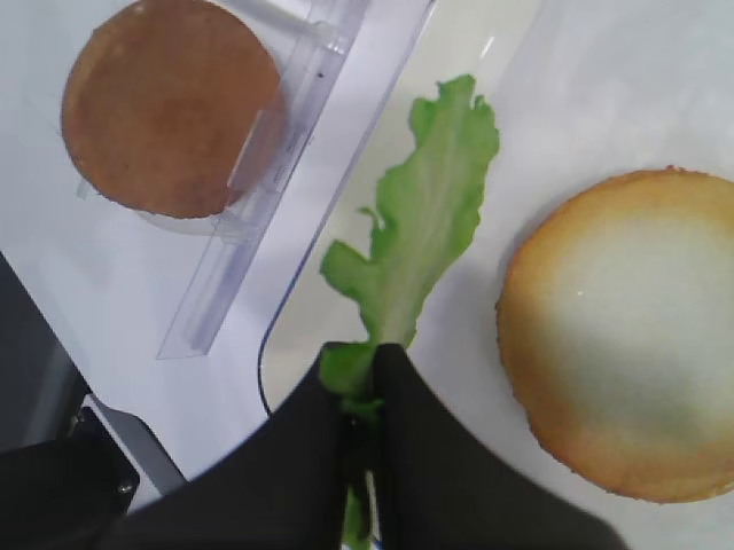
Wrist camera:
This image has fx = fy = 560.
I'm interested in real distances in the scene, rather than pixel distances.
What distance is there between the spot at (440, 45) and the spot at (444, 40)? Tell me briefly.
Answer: approx 0.002 m
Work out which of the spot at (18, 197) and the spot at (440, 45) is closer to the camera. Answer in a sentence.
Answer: I'd say the spot at (440, 45).
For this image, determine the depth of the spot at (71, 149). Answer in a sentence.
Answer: It's roughly 0.220 m from the lens.
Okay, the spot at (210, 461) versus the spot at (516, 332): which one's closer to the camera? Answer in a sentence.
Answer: That would be the spot at (516, 332).
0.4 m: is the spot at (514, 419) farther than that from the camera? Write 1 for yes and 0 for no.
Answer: 0
